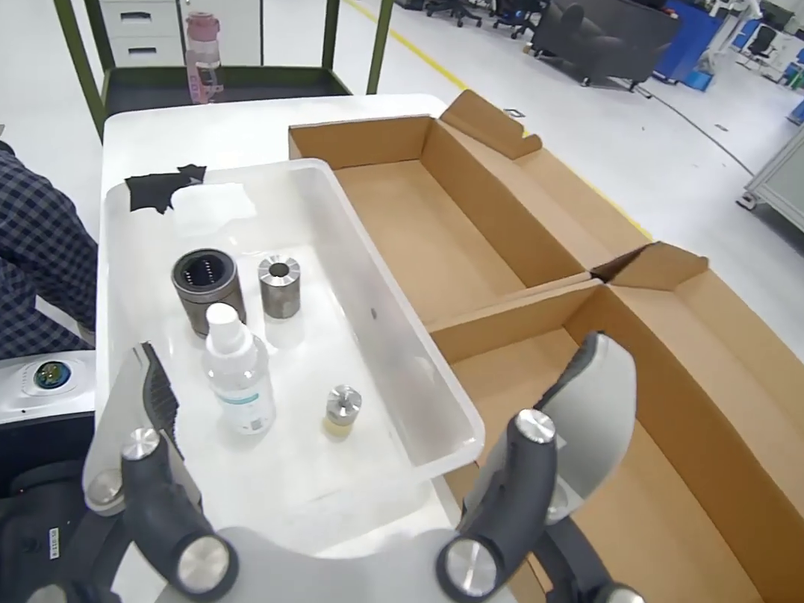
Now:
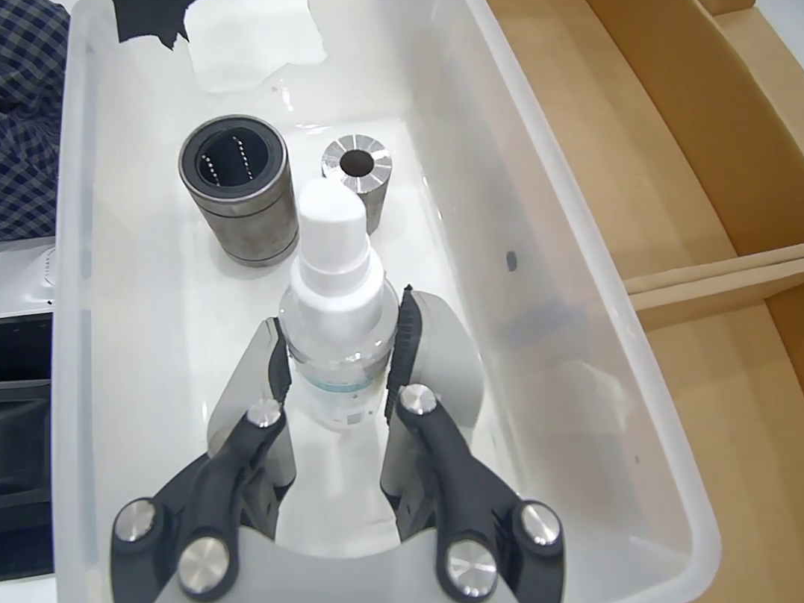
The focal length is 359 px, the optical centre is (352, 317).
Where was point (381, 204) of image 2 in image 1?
[298, 293]
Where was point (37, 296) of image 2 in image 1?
[14, 406]
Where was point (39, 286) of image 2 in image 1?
[16, 398]
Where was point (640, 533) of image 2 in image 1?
[454, 439]
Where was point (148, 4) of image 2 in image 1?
[150, 192]
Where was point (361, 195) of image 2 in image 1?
[282, 286]
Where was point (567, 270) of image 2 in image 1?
[392, 308]
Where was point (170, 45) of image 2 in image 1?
[162, 212]
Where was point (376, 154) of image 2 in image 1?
[290, 265]
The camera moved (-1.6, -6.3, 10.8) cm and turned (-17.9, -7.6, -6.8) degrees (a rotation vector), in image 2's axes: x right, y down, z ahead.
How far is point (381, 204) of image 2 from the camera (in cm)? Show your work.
In image 1: (298, 293)
Lens distortion: small
With the camera's turn undone = (298, 293) rotated by (17.9, 7.6, 6.8) degrees = (354, 171)
Shift in y = 171 - 204 = -33 px
Pixels from centre = 171 - 317 = -146 px
Depth = (focal length * move down - pixels from centre * move ahead) / shift = (359 * (-6.3) - (-146) * 10.8) / (-33) = (-2261.7 - (-1576.8)) / (-33) = -684.9 / (-33) = 20.8 cm
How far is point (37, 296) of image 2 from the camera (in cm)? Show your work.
In image 1: (14, 406)
Lens distortion: too large to triangulate
Depth ~ 44.0 cm
